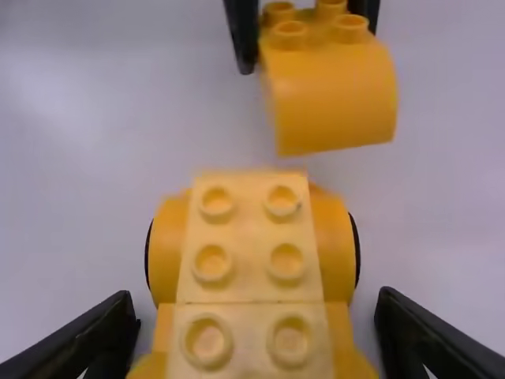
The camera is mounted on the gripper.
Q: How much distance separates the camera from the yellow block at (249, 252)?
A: 7.5 centimetres
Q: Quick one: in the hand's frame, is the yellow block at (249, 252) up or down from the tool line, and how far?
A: up: 2.7 centimetres
